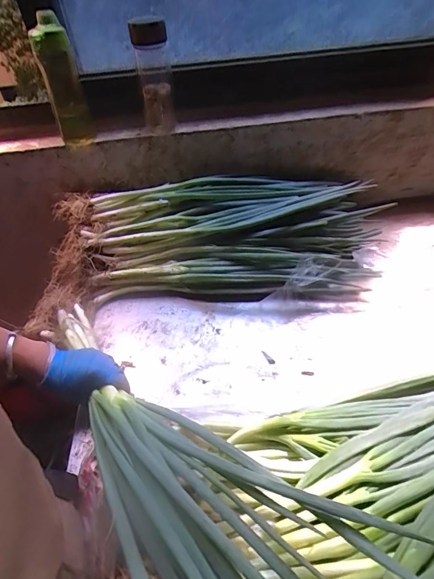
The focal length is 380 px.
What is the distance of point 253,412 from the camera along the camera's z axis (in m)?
0.540

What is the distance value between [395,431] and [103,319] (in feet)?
1.650

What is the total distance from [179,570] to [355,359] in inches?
14.91

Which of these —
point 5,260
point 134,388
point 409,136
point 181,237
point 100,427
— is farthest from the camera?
point 5,260

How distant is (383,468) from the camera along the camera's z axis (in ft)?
1.402

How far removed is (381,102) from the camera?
82.0 cm

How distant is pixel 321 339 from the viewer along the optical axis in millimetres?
632

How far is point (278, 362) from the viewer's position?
0.604 m

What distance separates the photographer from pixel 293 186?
0.769 m

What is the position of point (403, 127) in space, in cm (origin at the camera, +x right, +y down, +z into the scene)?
(38.8, -33.8, 79.0)

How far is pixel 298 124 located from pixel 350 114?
0.349 ft

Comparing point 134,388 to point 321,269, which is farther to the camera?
point 321,269

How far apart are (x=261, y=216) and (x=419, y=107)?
16.41 inches

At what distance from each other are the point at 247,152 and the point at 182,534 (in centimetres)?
71.0

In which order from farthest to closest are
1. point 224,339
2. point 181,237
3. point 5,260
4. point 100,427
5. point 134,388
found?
point 5,260, point 181,237, point 224,339, point 134,388, point 100,427

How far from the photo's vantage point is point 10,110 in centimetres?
79.4

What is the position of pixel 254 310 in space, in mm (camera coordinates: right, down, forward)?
(68, 39, 694)

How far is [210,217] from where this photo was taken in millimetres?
726

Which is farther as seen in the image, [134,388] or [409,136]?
[409,136]

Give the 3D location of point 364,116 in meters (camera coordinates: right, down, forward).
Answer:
(0.296, -0.346, 0.761)

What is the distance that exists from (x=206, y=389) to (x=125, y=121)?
1.887ft

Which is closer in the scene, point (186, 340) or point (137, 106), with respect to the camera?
point (186, 340)

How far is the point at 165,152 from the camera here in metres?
0.784
